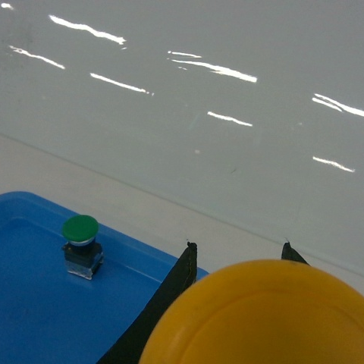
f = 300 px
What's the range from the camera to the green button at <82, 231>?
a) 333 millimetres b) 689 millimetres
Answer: a
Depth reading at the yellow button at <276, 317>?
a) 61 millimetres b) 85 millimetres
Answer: a
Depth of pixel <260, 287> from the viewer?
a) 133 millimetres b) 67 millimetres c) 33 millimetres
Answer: b
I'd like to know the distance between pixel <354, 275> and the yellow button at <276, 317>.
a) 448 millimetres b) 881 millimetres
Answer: a
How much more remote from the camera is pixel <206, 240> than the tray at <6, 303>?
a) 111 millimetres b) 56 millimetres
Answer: a
